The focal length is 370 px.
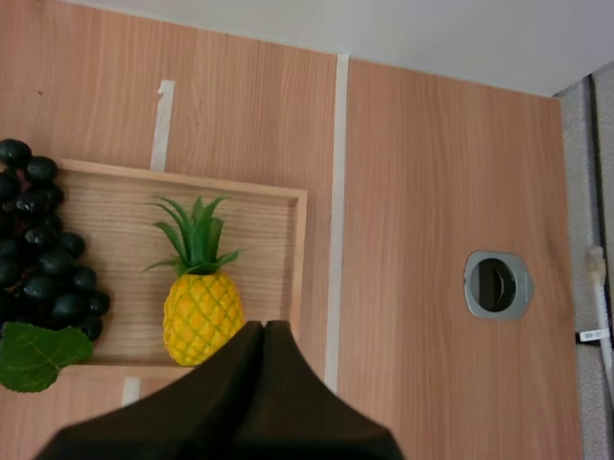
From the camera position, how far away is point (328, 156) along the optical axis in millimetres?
359

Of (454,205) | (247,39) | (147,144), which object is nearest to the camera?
(147,144)

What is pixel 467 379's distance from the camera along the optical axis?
360mm

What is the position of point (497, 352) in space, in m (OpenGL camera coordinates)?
(0.189, -0.119, -0.371)

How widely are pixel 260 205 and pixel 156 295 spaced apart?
0.114 m

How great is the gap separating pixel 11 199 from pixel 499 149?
446 mm

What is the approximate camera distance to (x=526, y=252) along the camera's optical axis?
0.395 meters

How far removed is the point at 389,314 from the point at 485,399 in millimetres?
130

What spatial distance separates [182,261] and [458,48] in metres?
0.322

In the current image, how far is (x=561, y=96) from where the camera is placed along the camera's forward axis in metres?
0.429

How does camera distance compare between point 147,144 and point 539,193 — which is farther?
point 539,193

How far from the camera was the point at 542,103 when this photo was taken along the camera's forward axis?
426 millimetres

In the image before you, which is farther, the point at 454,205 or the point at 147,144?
the point at 454,205

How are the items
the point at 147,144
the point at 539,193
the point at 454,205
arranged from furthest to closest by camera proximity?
the point at 539,193 → the point at 454,205 → the point at 147,144

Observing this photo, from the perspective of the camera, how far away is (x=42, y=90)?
0.310 m

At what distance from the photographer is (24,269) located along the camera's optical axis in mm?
252

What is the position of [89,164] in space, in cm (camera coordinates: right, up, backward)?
(-17.1, 5.4, -28.7)

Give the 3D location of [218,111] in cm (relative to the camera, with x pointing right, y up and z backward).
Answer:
(-8.4, 11.2, -34.1)

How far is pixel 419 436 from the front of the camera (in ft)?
1.121

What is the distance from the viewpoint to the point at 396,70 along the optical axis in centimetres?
38.8

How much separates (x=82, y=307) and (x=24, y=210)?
7.8 centimetres

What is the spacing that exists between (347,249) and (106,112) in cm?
24.5
